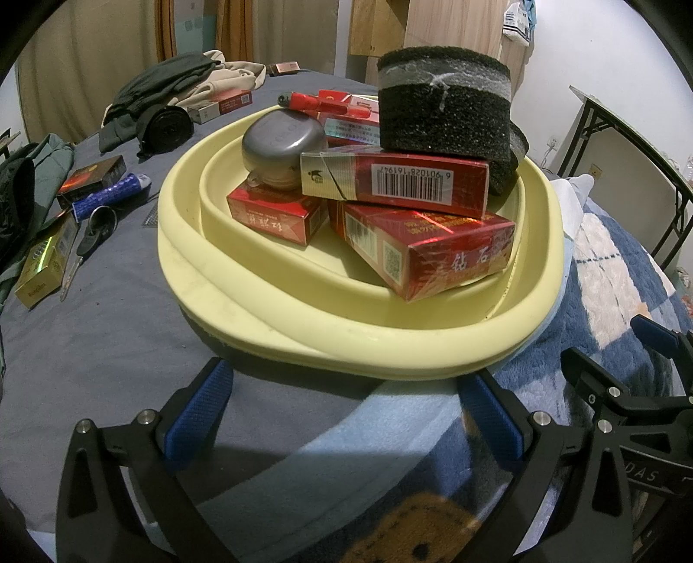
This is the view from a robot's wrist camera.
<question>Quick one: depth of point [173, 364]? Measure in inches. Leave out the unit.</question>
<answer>4.1</answer>
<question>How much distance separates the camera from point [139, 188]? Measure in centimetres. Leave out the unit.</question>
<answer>15.7</answer>
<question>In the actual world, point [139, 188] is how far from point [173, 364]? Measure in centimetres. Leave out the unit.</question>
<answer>15.3</answer>
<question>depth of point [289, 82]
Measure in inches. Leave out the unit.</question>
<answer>14.9</answer>
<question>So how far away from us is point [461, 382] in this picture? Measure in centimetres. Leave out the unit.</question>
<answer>9.5</answer>
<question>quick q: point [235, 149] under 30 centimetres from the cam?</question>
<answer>Yes</answer>
